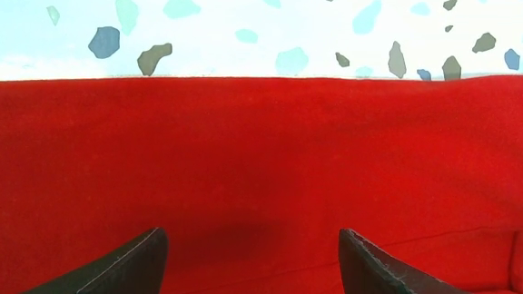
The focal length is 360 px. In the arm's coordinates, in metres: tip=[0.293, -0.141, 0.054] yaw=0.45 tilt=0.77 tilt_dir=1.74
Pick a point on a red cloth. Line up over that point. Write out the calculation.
Red cloth: at (251, 169)
Spot straight below the gripper: (236, 217)
Error right in the image ≈ 0.009 m
Error up in the image ≈ 0.025 m
Image right, in the arm's axes = (cos(yaw), sin(yaw)) = (cos(0.45), sin(0.45)) = (0.900, 0.435)
Image up, in the arm's axes = (-sin(yaw), cos(yaw)) = (-0.435, 0.900)
Move = error right × image right + error up × image up = 0.009 × (0.900, 0.435) + 0.025 × (-0.435, 0.900) = (-0.003, 0.026) m
New position = tip + move = (0.293, -0.141) + (-0.003, 0.026) = (0.290, -0.115) m
Distance to move = √((-0.003)² + 0.026²) = 0.026 m
Lined up to begin with (within 0.02 m)? 0.026 ≥ 0.02, so no
